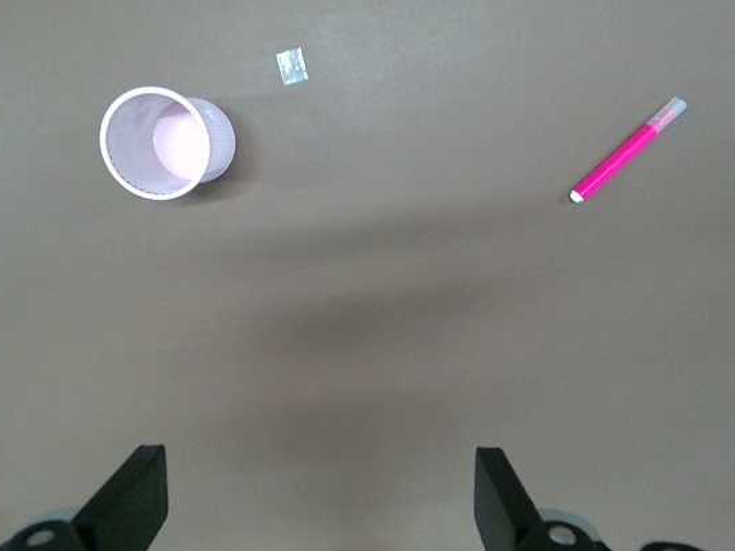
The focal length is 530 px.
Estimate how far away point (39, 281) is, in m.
0.551
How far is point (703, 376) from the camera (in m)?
0.562
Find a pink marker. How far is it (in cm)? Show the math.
Pixel: (677, 106)
Endpoints: (572, 201), (683, 100)
Size in pixels = √((683 - 572)² + (201 - 100)²) = 150 px
Physical size ≈ 13.6 cm
Depth = focal length × physical size / size in pixels = 530 × 13.6 / 150 = 48.1 cm
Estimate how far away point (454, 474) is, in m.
0.598
